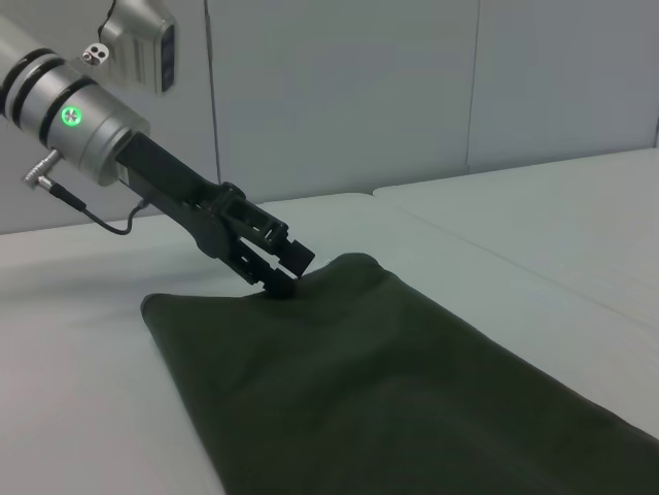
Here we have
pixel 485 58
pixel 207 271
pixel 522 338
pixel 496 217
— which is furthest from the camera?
pixel 485 58

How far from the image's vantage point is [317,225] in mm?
735

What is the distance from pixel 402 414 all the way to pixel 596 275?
0.985ft

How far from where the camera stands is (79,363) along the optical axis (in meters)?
0.44

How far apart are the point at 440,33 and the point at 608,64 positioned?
0.33 m

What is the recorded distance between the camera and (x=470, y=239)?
681 mm

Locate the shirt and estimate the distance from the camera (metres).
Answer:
(412, 383), 0.397 metres

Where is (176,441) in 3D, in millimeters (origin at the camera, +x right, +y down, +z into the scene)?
(-91, 110, 361)

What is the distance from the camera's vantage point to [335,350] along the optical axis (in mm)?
434

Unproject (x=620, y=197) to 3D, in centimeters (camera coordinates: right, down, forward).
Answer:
(37.6, -6.8, 83.0)

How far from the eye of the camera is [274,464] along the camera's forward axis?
1.075 feet

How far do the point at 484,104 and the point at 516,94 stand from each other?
60mm

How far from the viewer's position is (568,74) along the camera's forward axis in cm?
99.1

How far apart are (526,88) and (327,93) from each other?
33.7 cm

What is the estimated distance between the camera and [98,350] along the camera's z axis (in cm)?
45.9

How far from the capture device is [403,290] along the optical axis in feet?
1.73

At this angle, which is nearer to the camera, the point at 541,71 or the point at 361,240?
the point at 361,240

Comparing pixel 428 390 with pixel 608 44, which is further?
pixel 608 44
